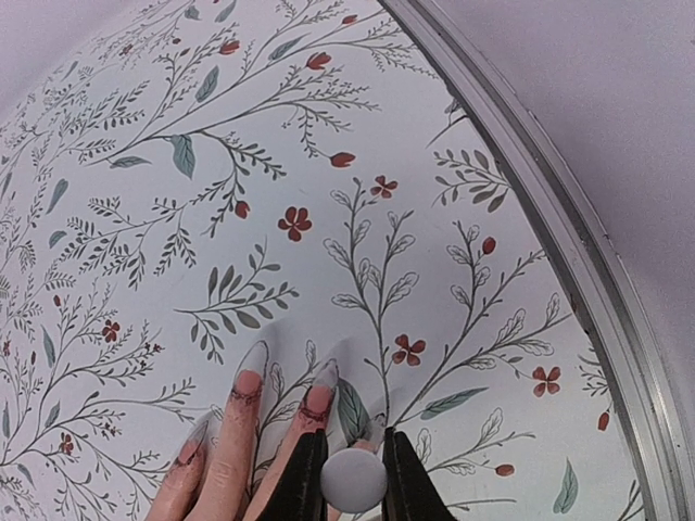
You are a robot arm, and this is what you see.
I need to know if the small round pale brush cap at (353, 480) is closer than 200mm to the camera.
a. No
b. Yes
b. Yes
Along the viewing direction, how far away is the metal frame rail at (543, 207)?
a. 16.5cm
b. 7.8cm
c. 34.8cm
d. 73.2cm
a. 16.5cm
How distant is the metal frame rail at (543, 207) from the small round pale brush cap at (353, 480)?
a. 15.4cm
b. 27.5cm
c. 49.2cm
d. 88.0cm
a. 15.4cm
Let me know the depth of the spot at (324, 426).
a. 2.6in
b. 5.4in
b. 5.4in
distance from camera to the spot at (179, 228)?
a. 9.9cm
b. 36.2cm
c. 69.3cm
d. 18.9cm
d. 18.9cm
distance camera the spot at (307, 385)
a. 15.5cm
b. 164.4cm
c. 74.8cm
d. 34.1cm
a. 15.5cm
